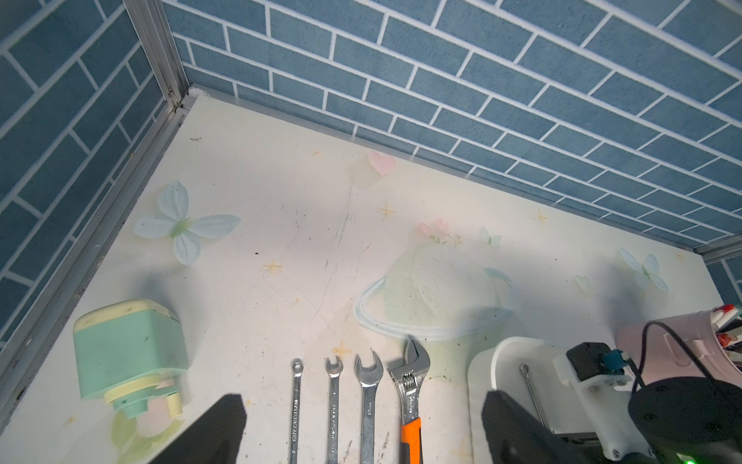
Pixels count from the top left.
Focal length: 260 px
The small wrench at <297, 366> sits 23.9 centimetres from the gripper's fingertips.
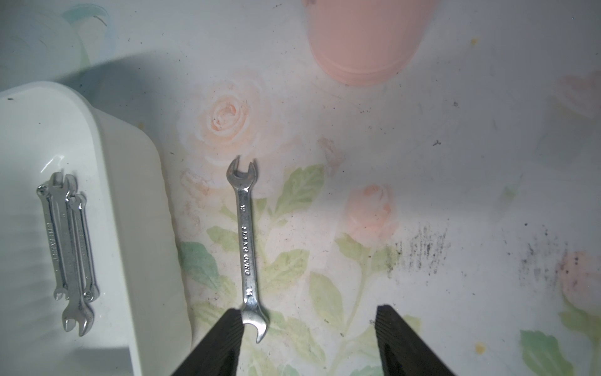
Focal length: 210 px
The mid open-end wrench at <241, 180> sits 12.3 centimetres from the gripper's fingertips.
